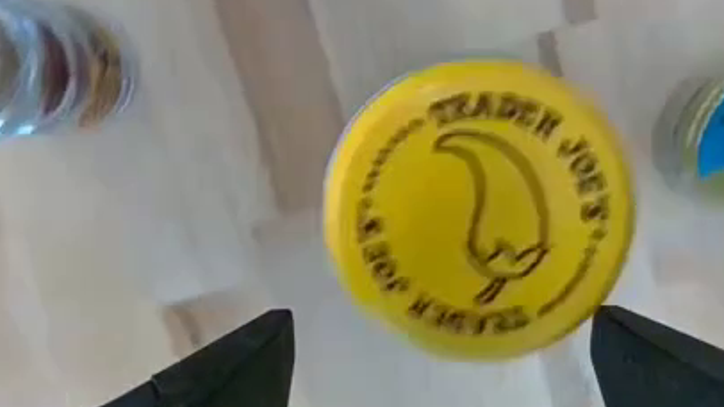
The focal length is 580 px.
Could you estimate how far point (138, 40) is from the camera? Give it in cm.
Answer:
19.7 cm
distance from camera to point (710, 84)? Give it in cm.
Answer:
17.0 cm
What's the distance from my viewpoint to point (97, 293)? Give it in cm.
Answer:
21.7 cm
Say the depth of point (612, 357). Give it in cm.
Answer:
9.4 cm
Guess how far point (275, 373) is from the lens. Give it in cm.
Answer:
9.2 cm
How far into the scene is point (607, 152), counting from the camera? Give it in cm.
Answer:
8.8 cm
